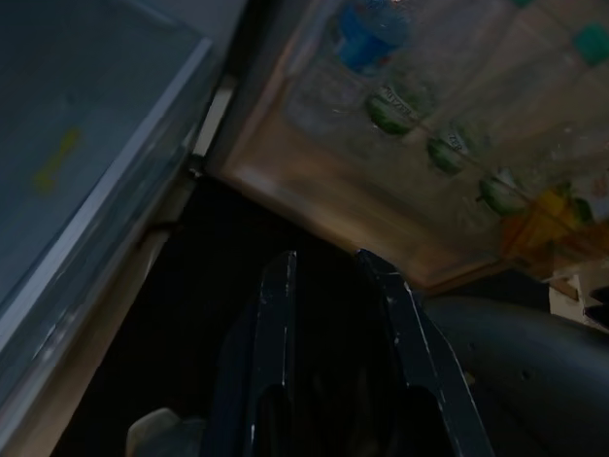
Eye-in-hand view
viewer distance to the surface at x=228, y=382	68 mm
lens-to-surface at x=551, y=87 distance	336 mm
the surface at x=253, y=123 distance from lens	526 mm
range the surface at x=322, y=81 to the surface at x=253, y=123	175 mm
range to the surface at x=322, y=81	374 mm
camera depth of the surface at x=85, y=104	496 mm
